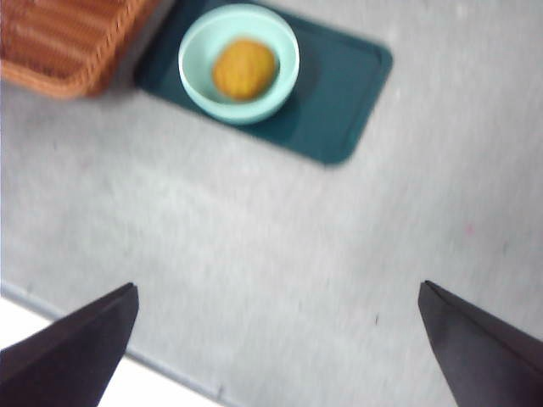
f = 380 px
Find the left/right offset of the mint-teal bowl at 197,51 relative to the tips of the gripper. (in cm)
left 8.4

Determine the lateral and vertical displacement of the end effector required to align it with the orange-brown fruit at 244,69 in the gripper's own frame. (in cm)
left 3.4 / up 5.7

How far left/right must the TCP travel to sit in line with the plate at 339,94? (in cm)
right 6.9

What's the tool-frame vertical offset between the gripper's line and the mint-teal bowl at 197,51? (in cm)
up 7.4

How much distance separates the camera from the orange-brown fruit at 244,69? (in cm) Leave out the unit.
38.7

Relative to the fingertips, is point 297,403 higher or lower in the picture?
lower

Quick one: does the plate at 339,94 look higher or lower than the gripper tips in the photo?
higher

